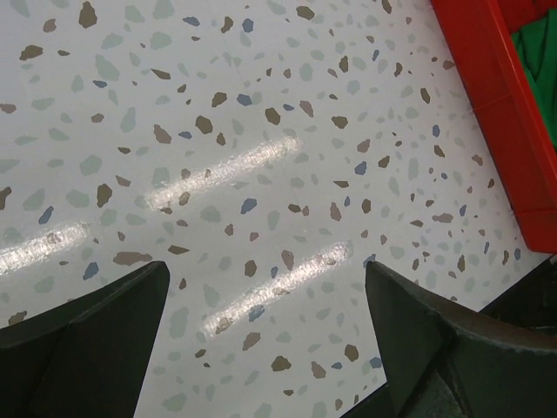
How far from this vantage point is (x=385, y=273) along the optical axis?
12.2cm

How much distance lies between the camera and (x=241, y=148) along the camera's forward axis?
33.5 cm

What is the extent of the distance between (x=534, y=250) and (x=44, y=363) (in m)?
0.526

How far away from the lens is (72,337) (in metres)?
0.079

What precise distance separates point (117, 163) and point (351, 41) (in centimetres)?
28.7

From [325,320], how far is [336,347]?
0.099 ft

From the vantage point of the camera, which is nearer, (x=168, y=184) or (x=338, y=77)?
(x=168, y=184)

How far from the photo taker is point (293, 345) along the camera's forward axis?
1.091 feet

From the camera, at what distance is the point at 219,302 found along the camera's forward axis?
0.314m

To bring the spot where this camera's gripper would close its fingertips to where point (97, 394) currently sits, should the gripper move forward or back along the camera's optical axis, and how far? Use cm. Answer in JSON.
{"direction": "back", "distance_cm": 5.8}

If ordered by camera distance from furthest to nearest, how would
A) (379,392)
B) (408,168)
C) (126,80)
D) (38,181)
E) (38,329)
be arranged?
(408,168) > (379,392) > (126,80) > (38,181) > (38,329)

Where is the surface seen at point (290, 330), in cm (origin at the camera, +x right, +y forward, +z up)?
(0.6, 33.3, -11.6)

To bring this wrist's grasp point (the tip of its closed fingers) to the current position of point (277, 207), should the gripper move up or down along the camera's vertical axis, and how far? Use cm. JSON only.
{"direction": "up", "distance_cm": 2.9}

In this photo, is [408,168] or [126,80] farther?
[408,168]

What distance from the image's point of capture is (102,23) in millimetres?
304

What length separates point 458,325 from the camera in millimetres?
78

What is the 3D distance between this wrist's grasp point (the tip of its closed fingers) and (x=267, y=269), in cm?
18.6

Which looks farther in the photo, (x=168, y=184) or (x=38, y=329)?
(x=168, y=184)

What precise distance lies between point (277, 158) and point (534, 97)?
0.320 m

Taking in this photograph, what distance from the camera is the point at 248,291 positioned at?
1.062ft

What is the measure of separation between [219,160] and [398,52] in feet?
0.854

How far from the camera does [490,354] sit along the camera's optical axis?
61mm

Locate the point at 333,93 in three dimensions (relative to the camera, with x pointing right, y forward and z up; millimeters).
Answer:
(55, 375, 131)

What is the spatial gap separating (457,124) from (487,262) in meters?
0.178

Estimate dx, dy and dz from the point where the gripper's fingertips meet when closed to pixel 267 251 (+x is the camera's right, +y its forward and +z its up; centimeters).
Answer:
(-0.8, 18.5, -1.4)

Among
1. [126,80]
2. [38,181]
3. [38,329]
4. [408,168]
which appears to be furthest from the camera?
[408,168]

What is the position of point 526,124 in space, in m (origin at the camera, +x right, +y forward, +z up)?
(0.265, 0.367, 0.096)
